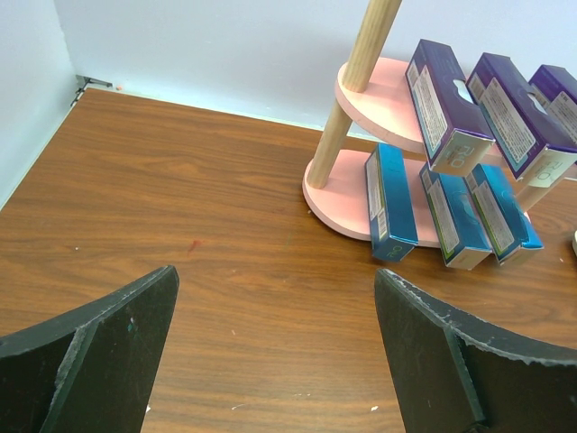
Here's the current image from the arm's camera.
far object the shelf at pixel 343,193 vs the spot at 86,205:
the shelf at pixel 343,193
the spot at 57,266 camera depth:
39 cm
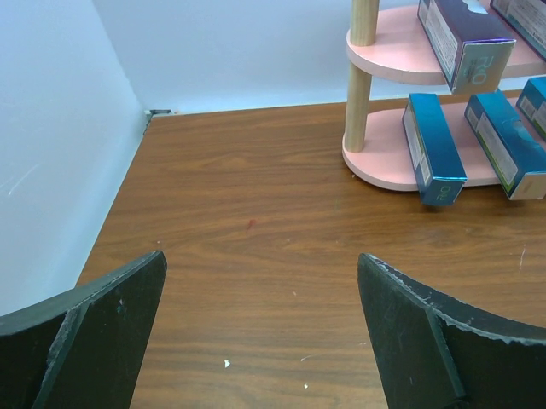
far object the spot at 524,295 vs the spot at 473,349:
the spot at 524,295
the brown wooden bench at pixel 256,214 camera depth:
49 cm
